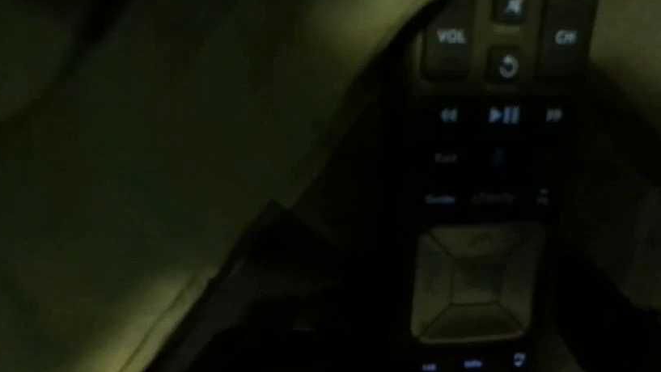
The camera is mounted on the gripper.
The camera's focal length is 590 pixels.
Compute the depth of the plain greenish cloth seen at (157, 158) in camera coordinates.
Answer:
102 millimetres.
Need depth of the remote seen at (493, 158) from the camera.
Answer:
125 millimetres.
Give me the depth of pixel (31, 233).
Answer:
100 millimetres.
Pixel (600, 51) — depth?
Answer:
134 millimetres.
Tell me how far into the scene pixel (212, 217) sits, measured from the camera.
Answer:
107 millimetres.
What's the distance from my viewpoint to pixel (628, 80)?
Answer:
137 millimetres.
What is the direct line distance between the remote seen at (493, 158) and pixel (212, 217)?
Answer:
59 millimetres.
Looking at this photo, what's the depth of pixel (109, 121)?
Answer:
99 millimetres.
